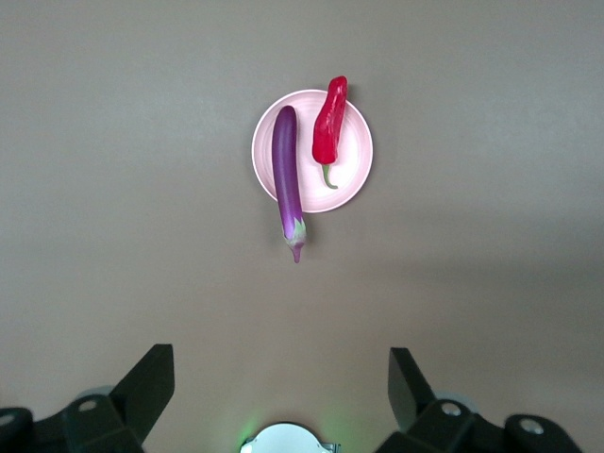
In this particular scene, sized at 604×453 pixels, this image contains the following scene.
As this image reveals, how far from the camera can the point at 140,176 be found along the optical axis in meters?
0.650

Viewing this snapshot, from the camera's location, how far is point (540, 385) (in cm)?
68.2

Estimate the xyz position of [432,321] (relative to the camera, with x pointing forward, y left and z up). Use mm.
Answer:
(672, -235, -167)

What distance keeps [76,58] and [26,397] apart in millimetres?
682

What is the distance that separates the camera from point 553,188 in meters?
0.614

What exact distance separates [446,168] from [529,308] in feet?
0.980

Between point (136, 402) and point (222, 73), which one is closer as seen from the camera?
point (136, 402)

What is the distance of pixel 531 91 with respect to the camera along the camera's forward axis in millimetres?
587

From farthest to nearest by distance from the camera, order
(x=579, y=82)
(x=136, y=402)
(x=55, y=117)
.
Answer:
(x=55, y=117)
(x=579, y=82)
(x=136, y=402)

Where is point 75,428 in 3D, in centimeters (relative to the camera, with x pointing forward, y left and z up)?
(9.5, 6.0, -5.2)

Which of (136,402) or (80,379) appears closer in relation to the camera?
(136,402)

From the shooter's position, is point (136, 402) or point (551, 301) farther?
point (551, 301)

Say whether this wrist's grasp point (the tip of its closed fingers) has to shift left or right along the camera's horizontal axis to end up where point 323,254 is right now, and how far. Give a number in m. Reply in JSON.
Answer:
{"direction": "right", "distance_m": 0.043}

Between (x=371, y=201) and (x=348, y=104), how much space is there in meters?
0.167

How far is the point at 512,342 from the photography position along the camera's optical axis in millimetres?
670

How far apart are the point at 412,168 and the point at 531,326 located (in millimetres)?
365

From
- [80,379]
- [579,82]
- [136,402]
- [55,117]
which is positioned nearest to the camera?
[136,402]

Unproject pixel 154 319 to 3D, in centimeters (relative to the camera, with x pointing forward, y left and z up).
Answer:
(70.3, 29.1, -17.2)

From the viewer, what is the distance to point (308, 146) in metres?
0.619

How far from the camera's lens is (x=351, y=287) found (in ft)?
2.194

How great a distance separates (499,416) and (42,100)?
1020 mm

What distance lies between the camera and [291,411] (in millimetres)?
725

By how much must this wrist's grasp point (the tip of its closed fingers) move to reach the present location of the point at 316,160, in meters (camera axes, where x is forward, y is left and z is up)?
(0.428, -0.029, 0.175)

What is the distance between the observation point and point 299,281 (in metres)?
0.673

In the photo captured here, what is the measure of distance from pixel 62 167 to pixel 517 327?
2.875 feet

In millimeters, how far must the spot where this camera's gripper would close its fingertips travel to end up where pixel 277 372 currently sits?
588

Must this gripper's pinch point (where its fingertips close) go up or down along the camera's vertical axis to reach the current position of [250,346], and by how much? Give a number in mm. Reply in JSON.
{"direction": "down", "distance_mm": 162}
